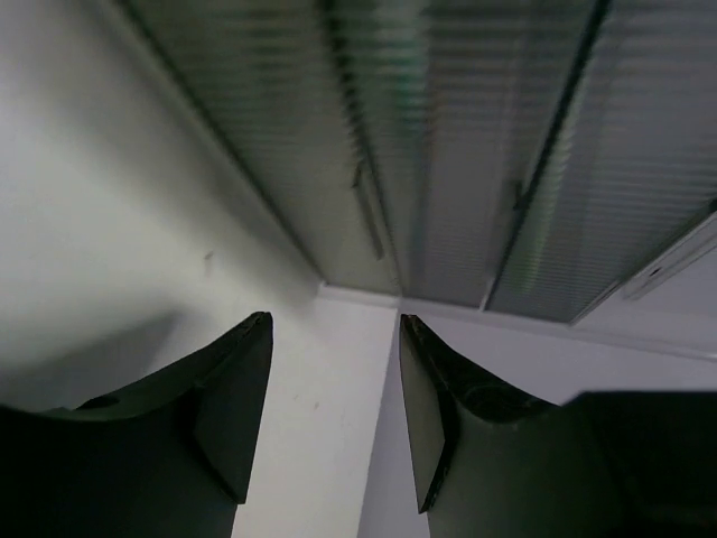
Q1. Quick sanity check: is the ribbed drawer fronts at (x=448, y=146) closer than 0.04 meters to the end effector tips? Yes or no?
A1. No

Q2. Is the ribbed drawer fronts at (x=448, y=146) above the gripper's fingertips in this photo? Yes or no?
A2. Yes

